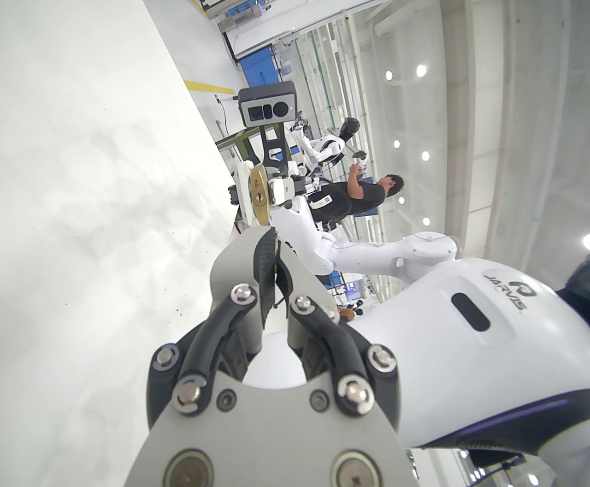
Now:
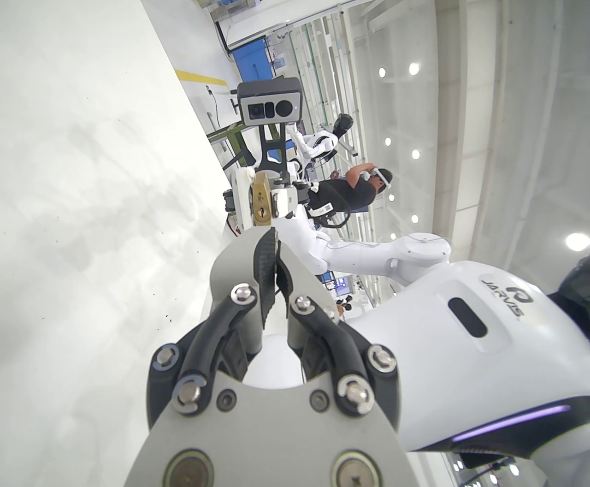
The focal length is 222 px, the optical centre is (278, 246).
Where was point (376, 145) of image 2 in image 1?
[384, 147]
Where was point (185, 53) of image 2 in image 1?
[195, 63]
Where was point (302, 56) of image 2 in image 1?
[308, 63]
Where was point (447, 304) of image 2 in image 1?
[450, 300]
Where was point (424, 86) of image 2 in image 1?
[432, 88]
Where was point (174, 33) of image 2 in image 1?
[183, 45]
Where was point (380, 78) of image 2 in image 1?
[387, 81]
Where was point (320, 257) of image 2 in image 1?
[325, 257]
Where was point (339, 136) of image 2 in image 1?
[346, 140]
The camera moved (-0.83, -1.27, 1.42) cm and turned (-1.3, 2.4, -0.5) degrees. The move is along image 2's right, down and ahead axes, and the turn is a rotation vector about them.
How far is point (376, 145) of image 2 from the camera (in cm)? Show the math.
Match in image 1: (384, 147)
Lens distortion: small
Corrected for the turn = (384, 147) rotated by (1.3, -2.4, 0.5) degrees = (375, 144)
Shift in x = 375 - 376 = -1 px, too small to triangulate
Depth ≈ 517.3 cm
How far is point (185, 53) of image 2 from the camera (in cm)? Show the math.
Match in image 1: (195, 63)
Lens distortion: too large to triangulate
Depth ≈ 256.6 cm
